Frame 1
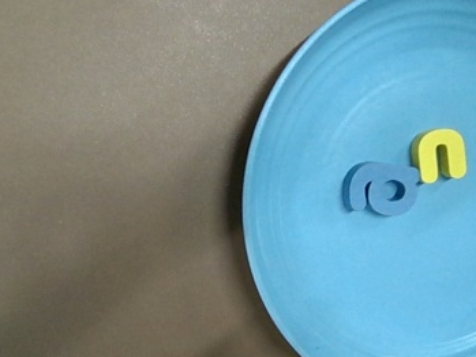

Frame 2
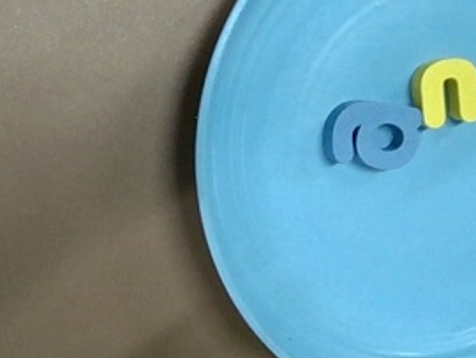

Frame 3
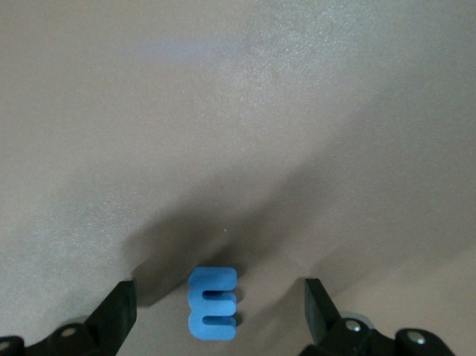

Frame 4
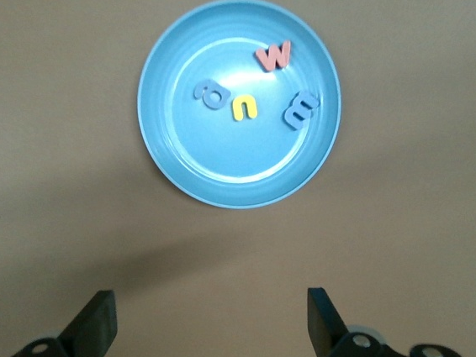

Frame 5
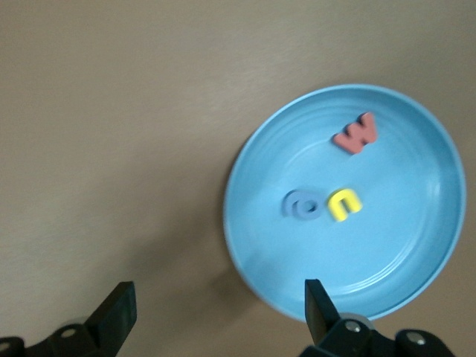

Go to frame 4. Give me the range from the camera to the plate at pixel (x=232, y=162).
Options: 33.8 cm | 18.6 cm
33.8 cm
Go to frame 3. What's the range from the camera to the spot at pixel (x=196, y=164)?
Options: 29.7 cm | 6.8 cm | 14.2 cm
14.2 cm
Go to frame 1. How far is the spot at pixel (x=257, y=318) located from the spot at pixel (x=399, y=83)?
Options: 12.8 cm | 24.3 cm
12.8 cm
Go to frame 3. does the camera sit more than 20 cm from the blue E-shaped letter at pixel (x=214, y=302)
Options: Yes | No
No
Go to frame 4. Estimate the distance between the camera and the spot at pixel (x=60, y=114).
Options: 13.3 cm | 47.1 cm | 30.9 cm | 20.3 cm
30.9 cm
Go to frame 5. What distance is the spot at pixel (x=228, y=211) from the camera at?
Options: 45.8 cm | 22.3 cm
22.3 cm
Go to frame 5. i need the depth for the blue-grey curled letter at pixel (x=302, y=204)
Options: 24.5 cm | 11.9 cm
24.5 cm
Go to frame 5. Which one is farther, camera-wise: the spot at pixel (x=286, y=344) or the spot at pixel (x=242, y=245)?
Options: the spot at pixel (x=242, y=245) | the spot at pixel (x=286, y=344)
the spot at pixel (x=286, y=344)
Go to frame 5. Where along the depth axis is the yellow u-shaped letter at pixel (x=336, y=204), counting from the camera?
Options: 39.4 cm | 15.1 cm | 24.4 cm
24.4 cm
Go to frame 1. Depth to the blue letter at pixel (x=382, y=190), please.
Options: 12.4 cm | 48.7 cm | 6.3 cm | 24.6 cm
24.6 cm
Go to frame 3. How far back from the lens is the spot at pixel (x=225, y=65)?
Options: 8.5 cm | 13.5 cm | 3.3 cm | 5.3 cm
13.5 cm
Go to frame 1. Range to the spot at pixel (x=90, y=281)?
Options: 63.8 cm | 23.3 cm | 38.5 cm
23.3 cm
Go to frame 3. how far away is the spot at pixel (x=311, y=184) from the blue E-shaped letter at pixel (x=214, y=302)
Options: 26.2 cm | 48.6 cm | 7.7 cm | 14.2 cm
7.7 cm
